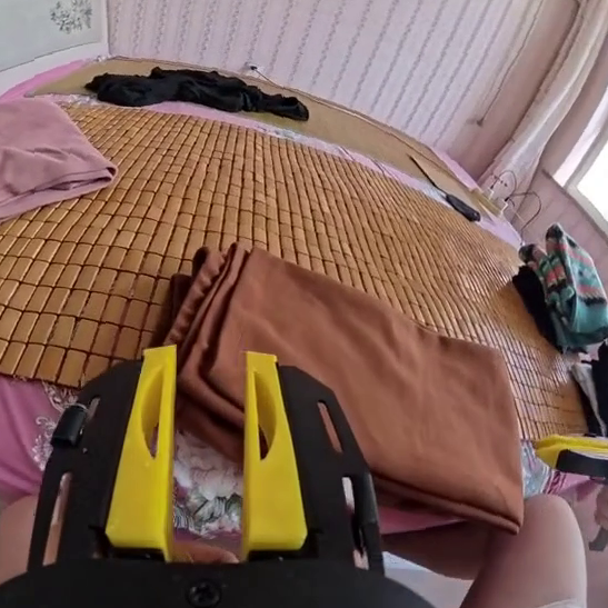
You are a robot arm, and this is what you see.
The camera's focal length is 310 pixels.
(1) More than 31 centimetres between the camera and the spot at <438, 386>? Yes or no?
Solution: Yes
